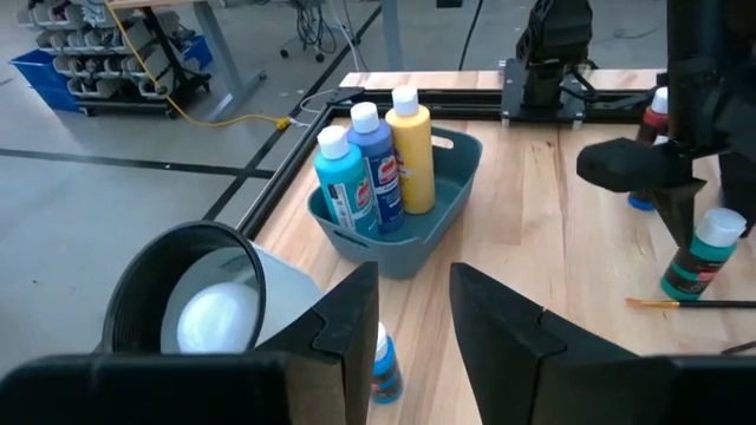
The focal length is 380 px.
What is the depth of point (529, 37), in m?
0.538
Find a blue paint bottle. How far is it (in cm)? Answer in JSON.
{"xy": [369, 135], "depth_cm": 40.7}
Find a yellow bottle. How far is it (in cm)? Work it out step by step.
Location: (408, 118)
Endpoints: (396, 153), (432, 145)
Size in pixels = sqrt((432 - 396)^2 + (153 - 145)^2) = 37 px
Real size ≈ 4.1 cm
Distance from the camera = focal length * real size / size in pixels = 380 * 4.1 / 37 = 42.1 cm
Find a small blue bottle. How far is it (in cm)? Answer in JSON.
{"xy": [386, 385], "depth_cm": 32.0}
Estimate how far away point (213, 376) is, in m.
0.035
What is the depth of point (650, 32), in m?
2.718
